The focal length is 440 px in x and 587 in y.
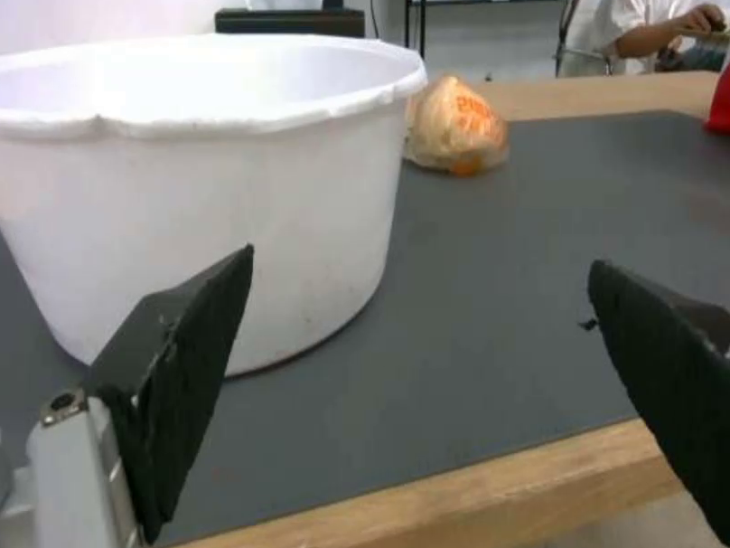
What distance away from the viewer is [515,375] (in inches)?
8.11

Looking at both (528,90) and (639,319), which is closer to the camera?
(639,319)

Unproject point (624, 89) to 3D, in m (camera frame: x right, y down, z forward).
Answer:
(0.445, -0.236, 0.729)

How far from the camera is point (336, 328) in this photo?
0.226 meters

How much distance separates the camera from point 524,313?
0.242m

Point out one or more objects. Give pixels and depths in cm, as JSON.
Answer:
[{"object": "bowl", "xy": [179, 174], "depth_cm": 15.3}]

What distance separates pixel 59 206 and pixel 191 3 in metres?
0.599

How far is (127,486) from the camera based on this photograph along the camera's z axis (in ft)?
0.259

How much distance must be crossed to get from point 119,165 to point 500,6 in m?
3.215

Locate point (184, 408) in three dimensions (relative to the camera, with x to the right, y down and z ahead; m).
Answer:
(-0.037, 0.021, 0.093)

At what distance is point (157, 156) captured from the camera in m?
0.149

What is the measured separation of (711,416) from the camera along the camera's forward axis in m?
0.080

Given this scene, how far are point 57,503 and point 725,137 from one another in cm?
66.0

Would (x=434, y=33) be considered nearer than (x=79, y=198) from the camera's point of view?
No

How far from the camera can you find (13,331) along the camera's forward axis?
9.31 inches

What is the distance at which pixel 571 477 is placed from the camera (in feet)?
0.544

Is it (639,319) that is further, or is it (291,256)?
(291,256)

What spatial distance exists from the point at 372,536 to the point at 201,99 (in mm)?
271
